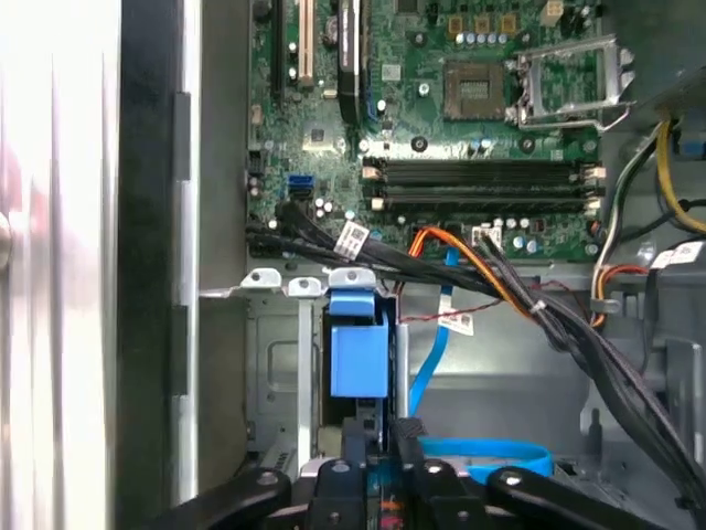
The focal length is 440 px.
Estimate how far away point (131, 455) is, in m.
0.15
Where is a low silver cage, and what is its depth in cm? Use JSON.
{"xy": [277, 366], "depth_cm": 31.8}
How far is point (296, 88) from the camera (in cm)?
30.7
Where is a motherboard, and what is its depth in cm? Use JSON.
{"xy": [474, 110], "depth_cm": 30.2}
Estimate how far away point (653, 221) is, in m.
0.31
